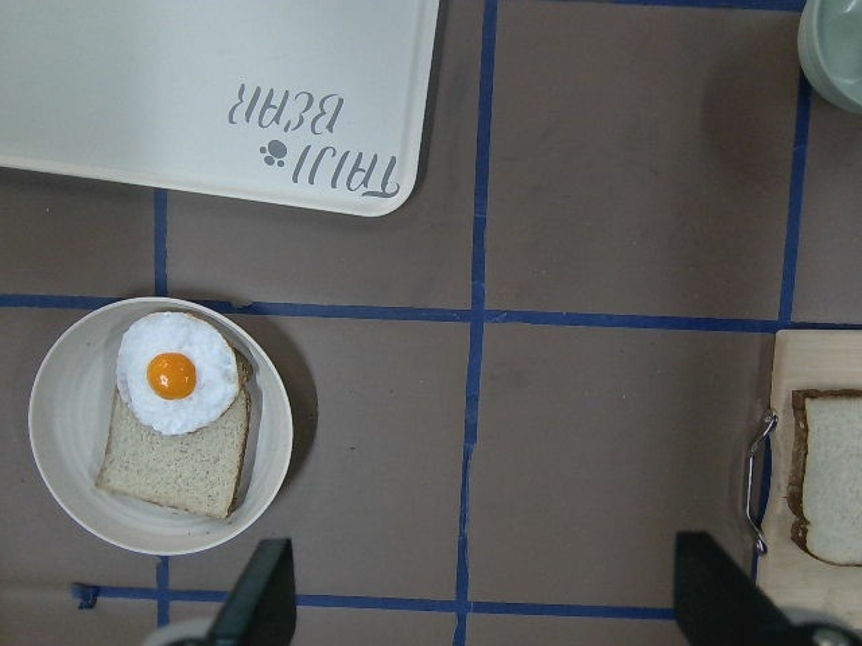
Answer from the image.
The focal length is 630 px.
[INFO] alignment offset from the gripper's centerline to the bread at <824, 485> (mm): 280 right; 97 down
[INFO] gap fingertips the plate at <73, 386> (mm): 434
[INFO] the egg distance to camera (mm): 461
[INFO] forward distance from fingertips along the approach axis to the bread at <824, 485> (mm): 298
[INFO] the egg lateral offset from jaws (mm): 201 left
